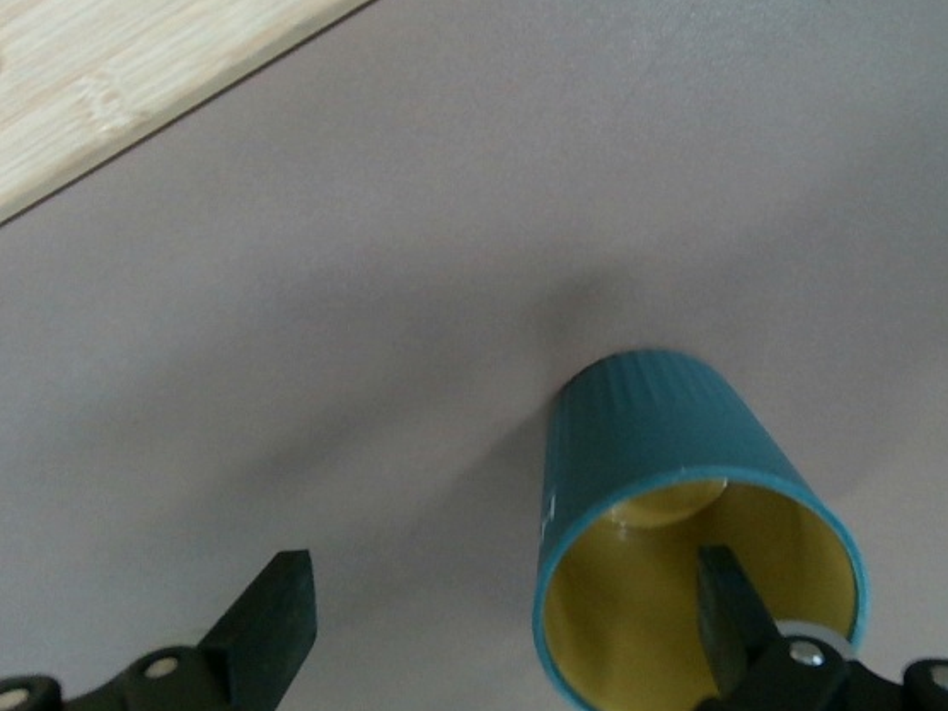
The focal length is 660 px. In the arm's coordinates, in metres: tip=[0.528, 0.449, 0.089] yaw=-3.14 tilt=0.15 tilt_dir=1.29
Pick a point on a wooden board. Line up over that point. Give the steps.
Wooden board: at (138, 9)
Going straight down, the gripper lands at: (527, 421)
Offset right in the image ≈ -0.113 m
Offset up in the image ≈ 0.140 m
Image right, in the arm's axes = (cos(yaw), sin(yaw)) = (cos(-3.14), sin(-3.14)) = (-1.000, -0.002)
Image up, in the arm's axes = (-sin(yaw), cos(yaw)) = (0.002, -1.000)
Move = offset right × image right + offset up × image up = -0.113 × (-1.000, -0.002) + 0.140 × (0.002, -1.000) = (0.113, -0.140) m
New position = tip + move = (0.528, 0.449) + (0.113, -0.140) = (0.641, 0.309) m
Distance to move = √(0.113² + (-0.140)²) = 0.180 m
Already lined up (within 0.02 m)? 0.180 ≥ 0.02, so no
